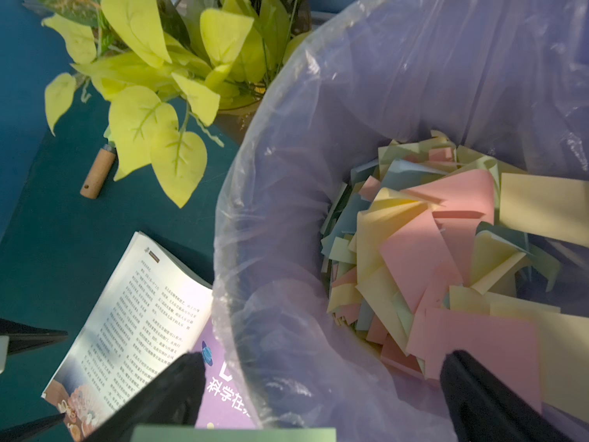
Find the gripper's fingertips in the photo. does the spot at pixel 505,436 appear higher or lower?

lower

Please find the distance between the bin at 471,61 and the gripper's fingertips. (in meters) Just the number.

0.190

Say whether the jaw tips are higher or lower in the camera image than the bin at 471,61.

lower

